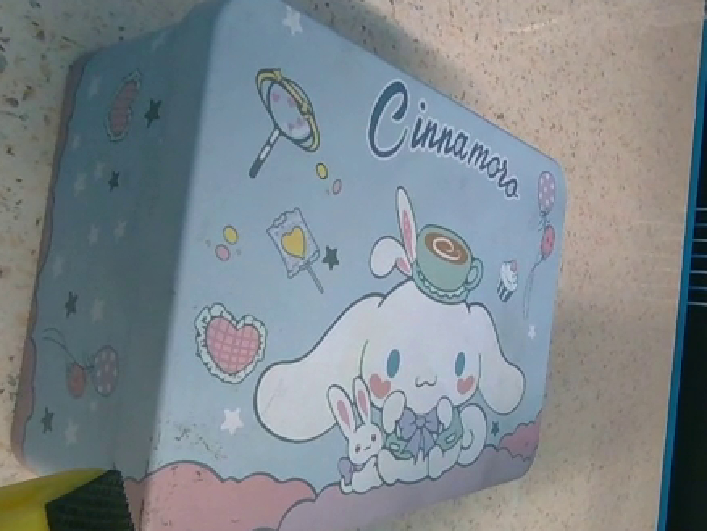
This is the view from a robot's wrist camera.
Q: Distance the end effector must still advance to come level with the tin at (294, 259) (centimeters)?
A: 6.8
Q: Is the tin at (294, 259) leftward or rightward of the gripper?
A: left
